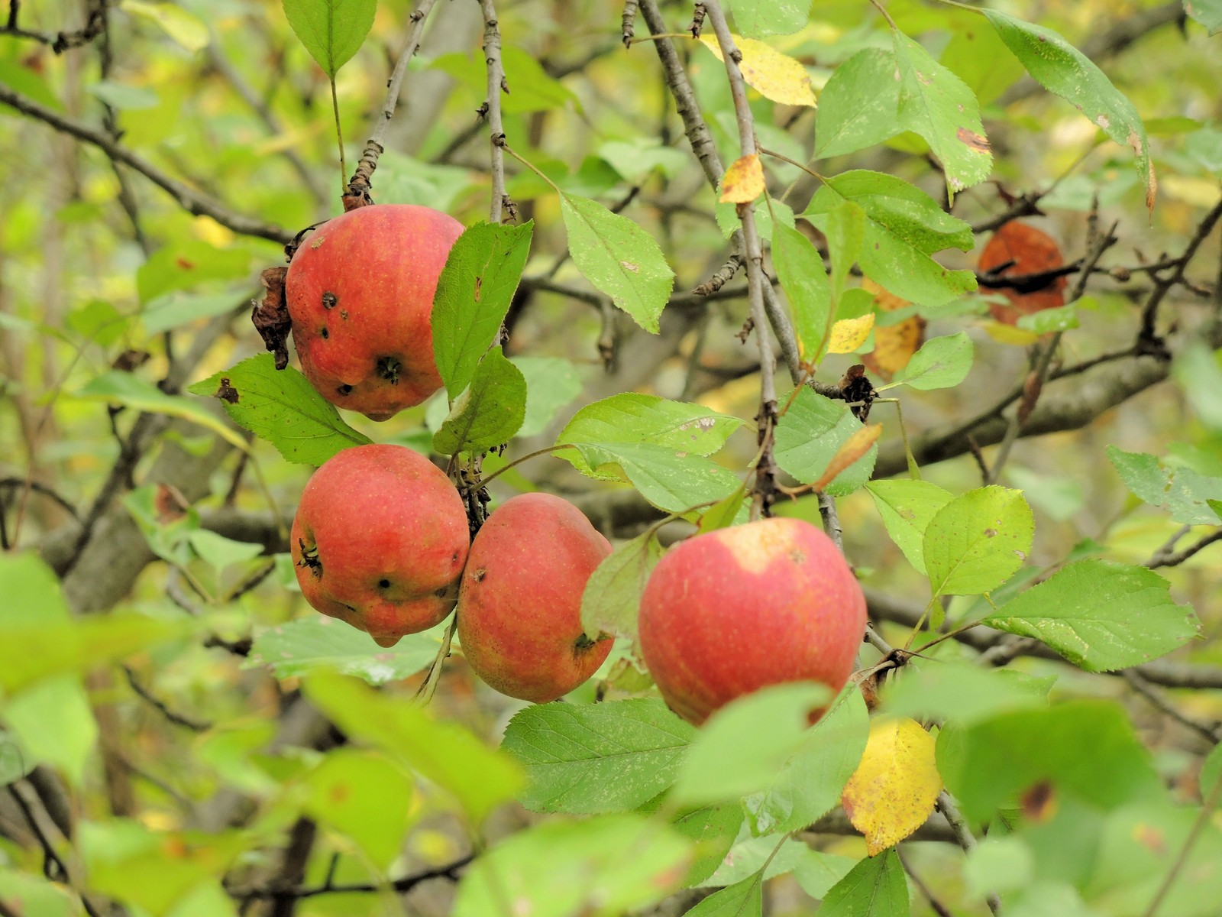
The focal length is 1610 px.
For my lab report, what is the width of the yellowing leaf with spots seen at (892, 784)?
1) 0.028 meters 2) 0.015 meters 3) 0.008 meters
1)
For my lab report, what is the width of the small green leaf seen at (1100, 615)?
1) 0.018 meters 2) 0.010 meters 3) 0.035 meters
3)
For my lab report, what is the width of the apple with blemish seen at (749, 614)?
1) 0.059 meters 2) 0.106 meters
1)
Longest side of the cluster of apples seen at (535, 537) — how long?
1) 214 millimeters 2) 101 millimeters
1)
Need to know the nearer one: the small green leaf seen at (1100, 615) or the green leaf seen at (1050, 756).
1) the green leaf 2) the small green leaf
1)
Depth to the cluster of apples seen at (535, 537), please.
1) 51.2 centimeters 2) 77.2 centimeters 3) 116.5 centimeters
1)
